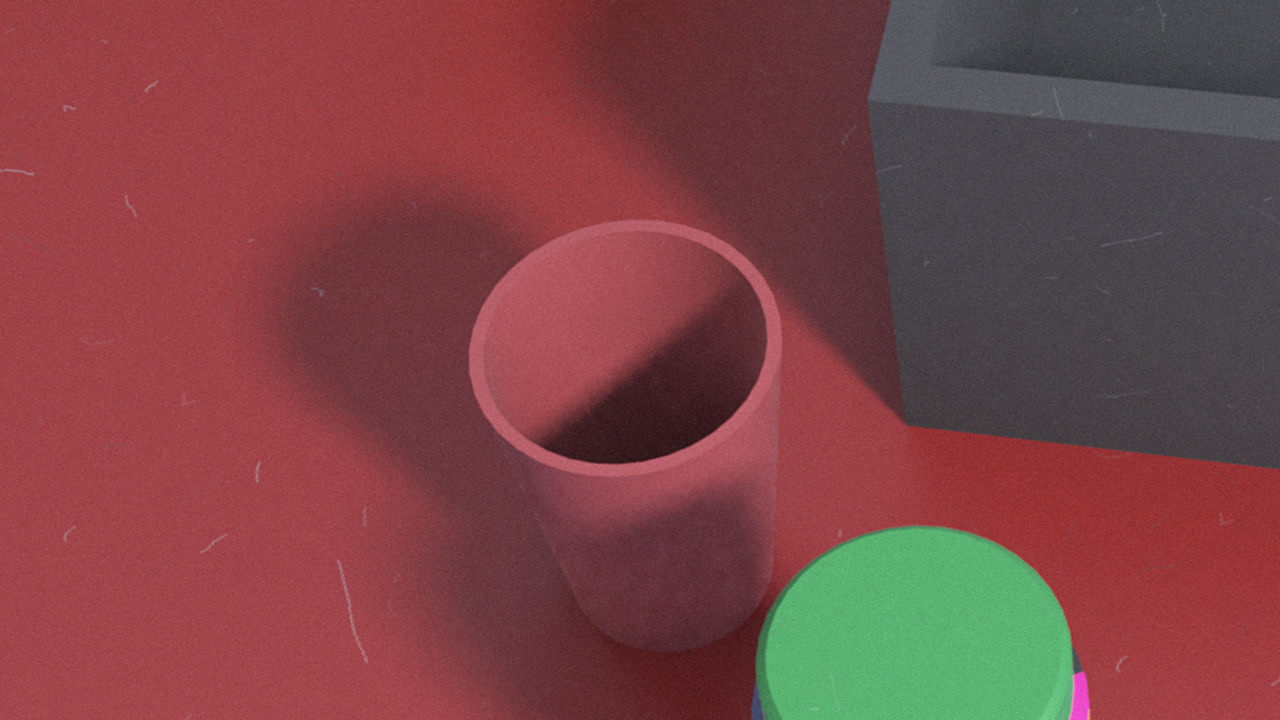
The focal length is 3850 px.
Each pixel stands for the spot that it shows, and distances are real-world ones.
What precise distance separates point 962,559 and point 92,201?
1.056ft

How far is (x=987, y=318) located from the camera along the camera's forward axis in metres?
0.854

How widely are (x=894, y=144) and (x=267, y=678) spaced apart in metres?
0.194

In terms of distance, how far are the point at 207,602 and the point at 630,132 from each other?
0.163 meters

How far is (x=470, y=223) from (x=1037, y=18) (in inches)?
5.90

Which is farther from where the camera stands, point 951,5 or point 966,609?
point 951,5

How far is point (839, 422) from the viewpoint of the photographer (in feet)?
2.950

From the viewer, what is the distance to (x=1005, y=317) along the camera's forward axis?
852 mm

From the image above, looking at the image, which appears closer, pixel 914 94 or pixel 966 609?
pixel 966 609

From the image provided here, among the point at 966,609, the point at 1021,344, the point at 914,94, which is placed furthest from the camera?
the point at 1021,344

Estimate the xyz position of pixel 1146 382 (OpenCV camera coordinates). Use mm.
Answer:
(113, 5, 861)

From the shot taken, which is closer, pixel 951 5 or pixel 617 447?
pixel 951 5

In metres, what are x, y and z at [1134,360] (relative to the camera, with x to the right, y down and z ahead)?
(0.110, 0.000, 0.855)

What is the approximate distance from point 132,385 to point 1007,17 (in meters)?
0.228

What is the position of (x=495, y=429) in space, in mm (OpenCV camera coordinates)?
(-30, 15, 805)

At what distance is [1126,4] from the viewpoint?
0.958 meters

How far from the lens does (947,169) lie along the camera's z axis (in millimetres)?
813

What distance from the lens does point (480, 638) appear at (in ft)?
2.877

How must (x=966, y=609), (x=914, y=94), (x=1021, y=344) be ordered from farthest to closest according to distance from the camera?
(x=1021, y=344), (x=914, y=94), (x=966, y=609)

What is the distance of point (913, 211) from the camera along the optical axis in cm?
82.8

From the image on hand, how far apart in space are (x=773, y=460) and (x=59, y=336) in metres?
0.205

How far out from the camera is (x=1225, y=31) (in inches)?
37.36

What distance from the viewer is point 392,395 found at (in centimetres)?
92.0
